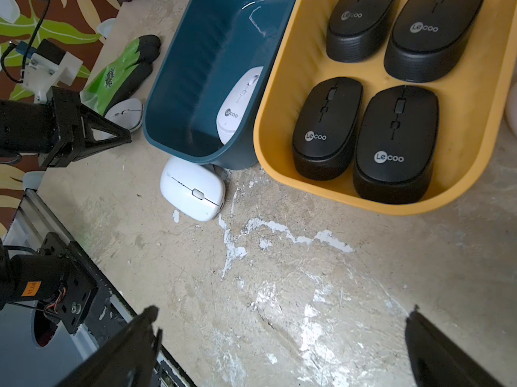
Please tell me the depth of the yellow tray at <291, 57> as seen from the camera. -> In camera coordinates, the yellow tray at <291, 57> has a depth of 23.5 centimeters.
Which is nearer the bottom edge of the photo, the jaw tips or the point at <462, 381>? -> The point at <462, 381> is closer to the bottom edge than the jaw tips.
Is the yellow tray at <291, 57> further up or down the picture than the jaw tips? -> In the picture, the yellow tray at <291, 57> appears further up.
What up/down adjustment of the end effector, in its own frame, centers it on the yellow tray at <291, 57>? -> The gripper-frame vertical offset from the gripper line to the yellow tray at <291, 57> comes out to 8.1 centimeters up.
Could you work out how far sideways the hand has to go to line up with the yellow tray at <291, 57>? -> The horizontal offset in the image from the tool tip to the yellow tray at <291, 57> is 1.3 centimeters right.
